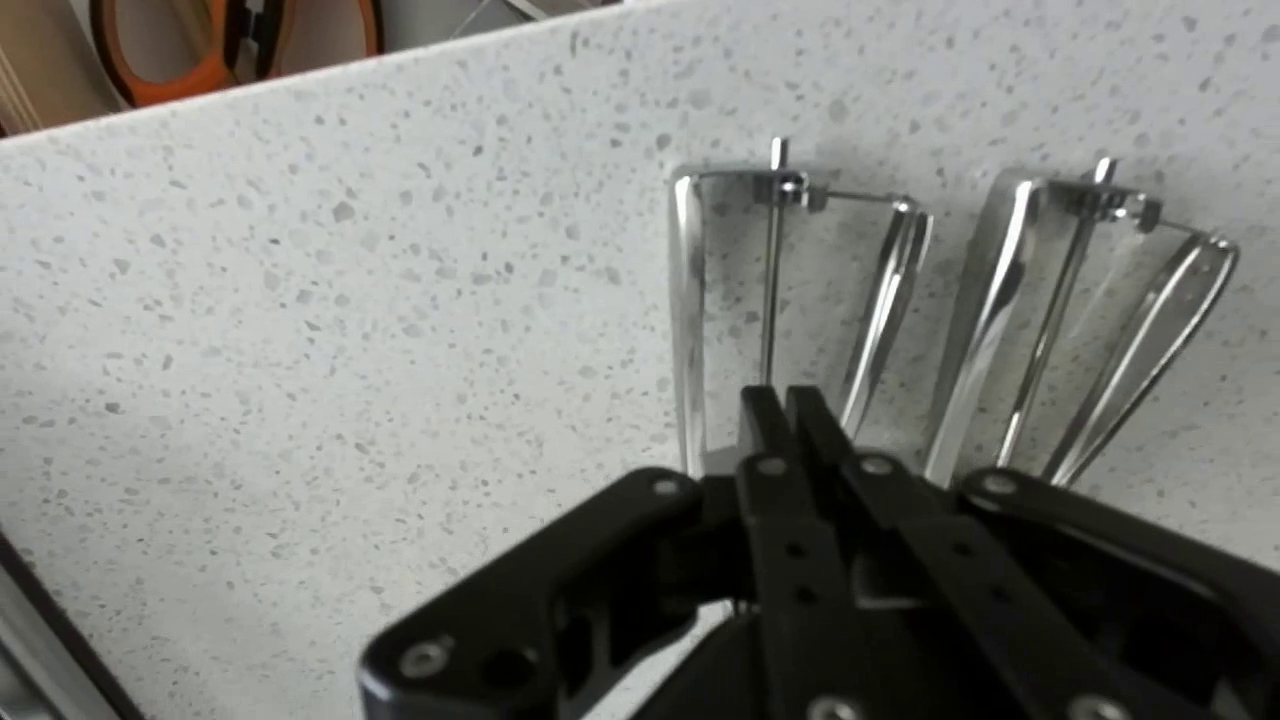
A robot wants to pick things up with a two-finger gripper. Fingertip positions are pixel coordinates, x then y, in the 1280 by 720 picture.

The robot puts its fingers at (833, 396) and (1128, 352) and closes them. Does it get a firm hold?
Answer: No

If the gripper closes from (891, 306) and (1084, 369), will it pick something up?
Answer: Yes

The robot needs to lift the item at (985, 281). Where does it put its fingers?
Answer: [[902, 321], [1081, 349]]

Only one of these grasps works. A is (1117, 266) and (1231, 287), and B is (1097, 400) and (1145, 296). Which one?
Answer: A

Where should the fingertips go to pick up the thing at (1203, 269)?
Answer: [[1075, 340], [1183, 359]]

